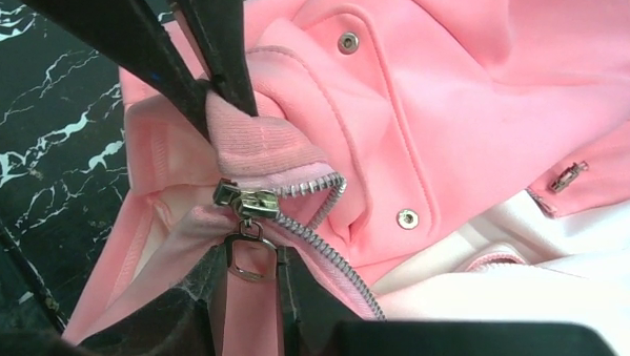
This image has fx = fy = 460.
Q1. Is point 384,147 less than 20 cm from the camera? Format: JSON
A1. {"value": false}

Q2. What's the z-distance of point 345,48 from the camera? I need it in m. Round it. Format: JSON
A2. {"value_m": 0.30}

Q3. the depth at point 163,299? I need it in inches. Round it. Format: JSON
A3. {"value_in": 4}

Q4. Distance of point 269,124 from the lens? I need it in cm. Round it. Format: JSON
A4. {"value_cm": 13}

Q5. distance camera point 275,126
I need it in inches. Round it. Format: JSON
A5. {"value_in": 5}

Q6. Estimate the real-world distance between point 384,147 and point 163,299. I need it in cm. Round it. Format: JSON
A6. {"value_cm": 22}

